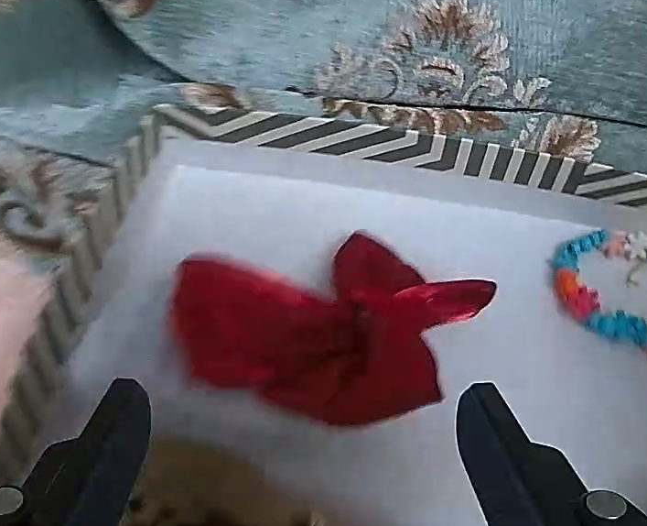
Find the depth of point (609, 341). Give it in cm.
20.6 cm
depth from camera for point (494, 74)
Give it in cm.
24.0 cm
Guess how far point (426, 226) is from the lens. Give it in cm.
23.3 cm
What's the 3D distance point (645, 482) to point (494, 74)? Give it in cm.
18.4 cm
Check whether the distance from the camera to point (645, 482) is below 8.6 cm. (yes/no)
No
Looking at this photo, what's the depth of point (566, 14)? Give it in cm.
22.3 cm
